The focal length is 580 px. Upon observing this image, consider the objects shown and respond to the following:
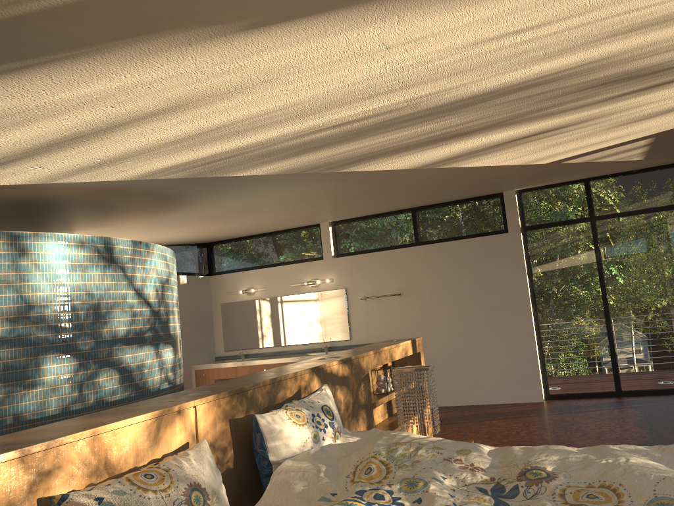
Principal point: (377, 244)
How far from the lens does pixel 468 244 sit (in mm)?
7075

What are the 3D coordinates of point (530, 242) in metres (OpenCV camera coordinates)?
(1.82, -0.03, 6.92)

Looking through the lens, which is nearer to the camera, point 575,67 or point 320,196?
point 575,67

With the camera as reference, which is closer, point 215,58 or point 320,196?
point 215,58

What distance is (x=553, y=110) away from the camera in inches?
132

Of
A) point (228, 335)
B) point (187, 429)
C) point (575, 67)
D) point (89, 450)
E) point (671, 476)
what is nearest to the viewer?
point (89, 450)

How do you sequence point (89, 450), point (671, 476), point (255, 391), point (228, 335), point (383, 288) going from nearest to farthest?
point (89, 450)
point (671, 476)
point (255, 391)
point (383, 288)
point (228, 335)

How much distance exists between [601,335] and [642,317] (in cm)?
48

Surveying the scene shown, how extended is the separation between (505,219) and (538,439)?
2.84 m

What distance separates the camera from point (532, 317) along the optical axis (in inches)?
267

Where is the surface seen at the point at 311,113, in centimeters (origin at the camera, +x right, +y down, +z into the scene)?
(-29, -57, 253)

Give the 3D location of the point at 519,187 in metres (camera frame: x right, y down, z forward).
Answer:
(1.62, -0.65, 6.65)

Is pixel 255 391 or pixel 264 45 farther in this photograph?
pixel 255 391

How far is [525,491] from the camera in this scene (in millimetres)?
1935

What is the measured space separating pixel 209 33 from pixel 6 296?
152 cm

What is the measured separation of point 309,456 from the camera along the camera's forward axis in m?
2.29

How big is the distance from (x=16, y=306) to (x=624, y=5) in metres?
2.79

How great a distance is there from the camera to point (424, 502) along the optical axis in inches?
73.3

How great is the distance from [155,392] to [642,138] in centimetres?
397

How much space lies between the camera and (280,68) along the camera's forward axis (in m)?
2.08

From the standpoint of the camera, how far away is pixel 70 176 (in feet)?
8.26

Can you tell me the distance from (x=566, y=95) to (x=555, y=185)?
3.87 m

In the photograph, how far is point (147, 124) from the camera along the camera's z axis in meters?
2.24
